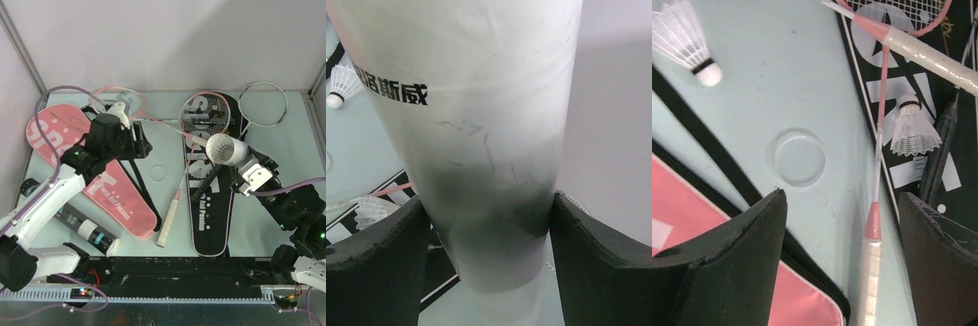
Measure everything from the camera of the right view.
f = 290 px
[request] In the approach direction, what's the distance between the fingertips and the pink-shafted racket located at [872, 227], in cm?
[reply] 8.5 cm
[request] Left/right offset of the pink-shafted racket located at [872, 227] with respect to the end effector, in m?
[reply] 0.037 m right
